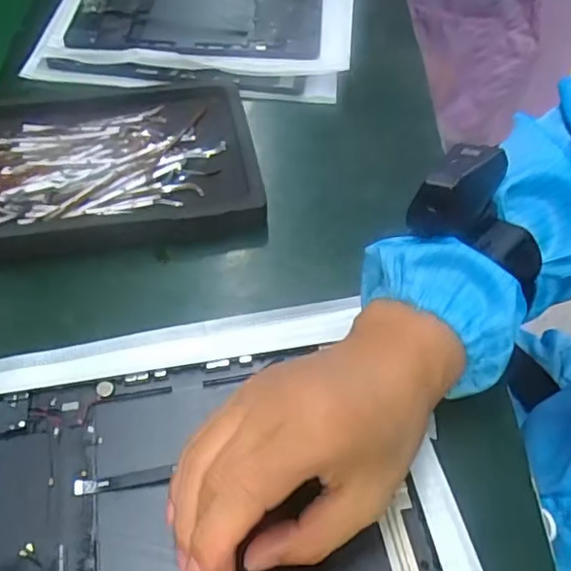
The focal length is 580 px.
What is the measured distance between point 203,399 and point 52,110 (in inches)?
11.55

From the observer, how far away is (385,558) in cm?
29.0

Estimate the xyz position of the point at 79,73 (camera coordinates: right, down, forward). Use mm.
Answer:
(-183, -187, 519)

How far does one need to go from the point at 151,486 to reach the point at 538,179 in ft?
0.895

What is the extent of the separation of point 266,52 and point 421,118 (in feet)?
0.509

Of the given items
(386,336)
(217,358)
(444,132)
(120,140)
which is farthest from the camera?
(444,132)

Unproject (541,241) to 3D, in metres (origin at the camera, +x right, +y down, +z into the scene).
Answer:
(0.145, -0.025, 0.342)

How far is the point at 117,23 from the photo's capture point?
0.559 metres

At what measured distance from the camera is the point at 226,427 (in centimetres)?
25.6

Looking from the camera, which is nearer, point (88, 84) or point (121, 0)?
point (88, 84)

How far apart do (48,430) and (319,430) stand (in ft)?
0.580

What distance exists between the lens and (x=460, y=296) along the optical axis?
306mm

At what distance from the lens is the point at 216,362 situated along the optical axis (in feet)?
1.153

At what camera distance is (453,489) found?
31.3 cm

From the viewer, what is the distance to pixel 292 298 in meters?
0.386

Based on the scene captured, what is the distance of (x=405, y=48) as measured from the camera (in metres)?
0.564

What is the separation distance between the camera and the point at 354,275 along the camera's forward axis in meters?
0.402

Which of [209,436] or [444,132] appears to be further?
[444,132]

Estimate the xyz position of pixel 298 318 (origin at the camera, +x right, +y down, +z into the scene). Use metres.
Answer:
(0.008, 0.021, 0.377)

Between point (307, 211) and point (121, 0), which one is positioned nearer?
point (307, 211)

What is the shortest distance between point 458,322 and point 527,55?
778 millimetres

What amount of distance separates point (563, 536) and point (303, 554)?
180mm

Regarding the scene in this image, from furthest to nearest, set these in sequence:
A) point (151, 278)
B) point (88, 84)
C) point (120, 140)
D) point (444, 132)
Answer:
1. point (444, 132)
2. point (88, 84)
3. point (120, 140)
4. point (151, 278)
